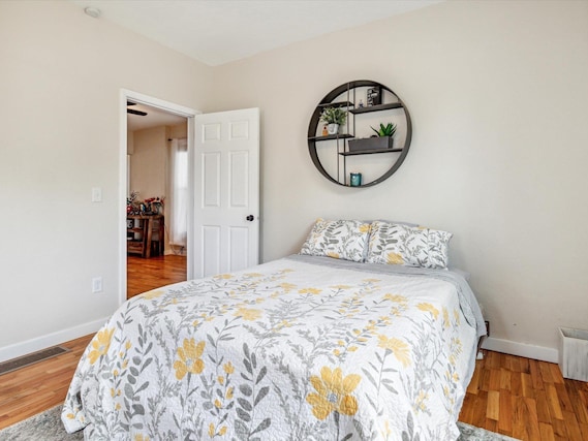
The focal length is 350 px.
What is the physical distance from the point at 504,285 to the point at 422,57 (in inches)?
73.4

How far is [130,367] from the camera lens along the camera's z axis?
148 centimetres

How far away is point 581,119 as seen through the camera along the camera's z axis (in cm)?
218

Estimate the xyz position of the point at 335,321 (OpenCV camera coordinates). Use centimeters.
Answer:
(16, 39, 133)

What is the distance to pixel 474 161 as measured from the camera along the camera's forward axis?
8.29ft

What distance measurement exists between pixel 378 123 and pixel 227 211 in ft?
5.60

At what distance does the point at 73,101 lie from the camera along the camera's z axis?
2.80m

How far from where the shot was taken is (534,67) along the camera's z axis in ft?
7.59

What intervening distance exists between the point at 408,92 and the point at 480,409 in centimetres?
227

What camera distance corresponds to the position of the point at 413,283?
1892mm

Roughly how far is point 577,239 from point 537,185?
42 cm

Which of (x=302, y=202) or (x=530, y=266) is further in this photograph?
(x=302, y=202)

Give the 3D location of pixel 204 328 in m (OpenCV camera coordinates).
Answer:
(-0.34, 0.41, 1.34)

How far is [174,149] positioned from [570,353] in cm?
642

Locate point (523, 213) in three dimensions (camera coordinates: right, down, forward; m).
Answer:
(1.60, -0.05, 2.37)

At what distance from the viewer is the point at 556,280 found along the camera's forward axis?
229cm

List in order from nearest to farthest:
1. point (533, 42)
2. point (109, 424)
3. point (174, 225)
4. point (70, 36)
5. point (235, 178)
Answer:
point (109, 424) → point (533, 42) → point (70, 36) → point (235, 178) → point (174, 225)

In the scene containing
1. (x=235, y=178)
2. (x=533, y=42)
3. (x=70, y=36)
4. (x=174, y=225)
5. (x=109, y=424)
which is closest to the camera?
(x=109, y=424)

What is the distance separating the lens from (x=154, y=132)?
6.84 metres

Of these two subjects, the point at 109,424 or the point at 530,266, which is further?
the point at 530,266

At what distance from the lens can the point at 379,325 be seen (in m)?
1.28

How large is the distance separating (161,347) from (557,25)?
302 cm

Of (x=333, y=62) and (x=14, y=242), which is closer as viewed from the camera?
(x=14, y=242)
